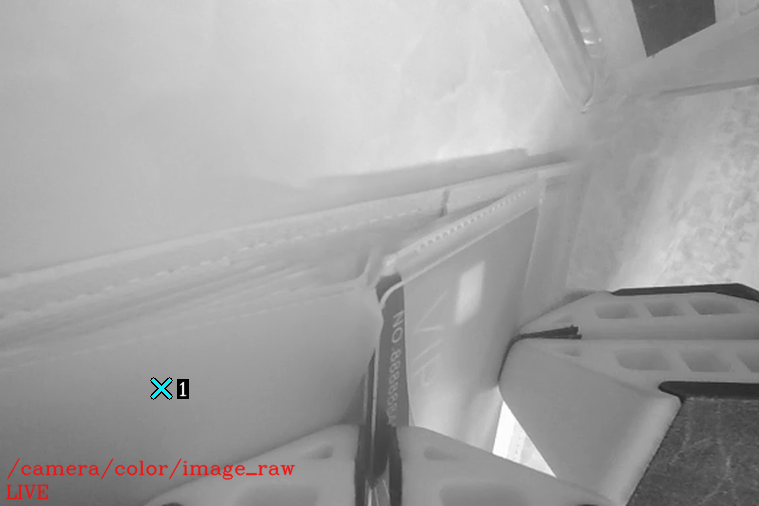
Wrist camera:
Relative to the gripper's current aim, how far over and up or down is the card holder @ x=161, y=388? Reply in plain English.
To face the card holder @ x=161, y=388 head-on, the hand should translate 1.1 inches to the left and 1.2 inches up.
